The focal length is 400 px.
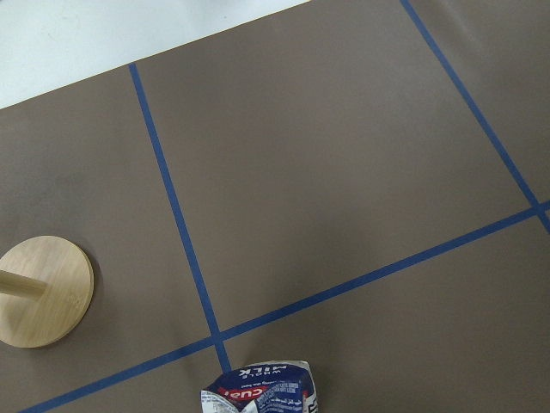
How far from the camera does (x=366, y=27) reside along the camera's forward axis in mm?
563

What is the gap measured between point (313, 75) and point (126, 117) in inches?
10.16

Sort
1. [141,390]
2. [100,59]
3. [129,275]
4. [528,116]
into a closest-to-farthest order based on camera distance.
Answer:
[141,390] < [129,275] < [528,116] < [100,59]

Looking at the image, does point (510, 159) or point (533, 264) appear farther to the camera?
point (510, 159)

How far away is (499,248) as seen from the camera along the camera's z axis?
454 mm

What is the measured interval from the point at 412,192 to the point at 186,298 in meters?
0.29

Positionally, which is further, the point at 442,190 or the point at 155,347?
the point at 442,190

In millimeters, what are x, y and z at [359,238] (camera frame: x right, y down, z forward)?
(98, 35, 467)

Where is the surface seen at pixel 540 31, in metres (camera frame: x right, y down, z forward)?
(0.364, -0.243, 0.544)

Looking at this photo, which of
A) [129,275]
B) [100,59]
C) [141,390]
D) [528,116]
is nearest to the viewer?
[141,390]

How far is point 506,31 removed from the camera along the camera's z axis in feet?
1.80

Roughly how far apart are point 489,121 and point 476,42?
0.405 feet

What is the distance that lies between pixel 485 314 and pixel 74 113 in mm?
569

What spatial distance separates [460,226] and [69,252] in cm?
45.7

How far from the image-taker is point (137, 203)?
0.50 metres

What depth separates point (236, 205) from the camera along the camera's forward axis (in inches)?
19.24

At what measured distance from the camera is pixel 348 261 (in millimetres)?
459

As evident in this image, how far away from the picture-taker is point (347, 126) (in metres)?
0.52

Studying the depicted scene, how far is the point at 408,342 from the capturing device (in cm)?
42.8

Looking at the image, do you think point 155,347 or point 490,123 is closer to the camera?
point 155,347

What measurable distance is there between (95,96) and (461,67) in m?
0.50

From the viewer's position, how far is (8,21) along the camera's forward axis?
2.226ft

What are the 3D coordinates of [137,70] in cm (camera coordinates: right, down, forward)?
(-19.5, -19.4, 56.2)
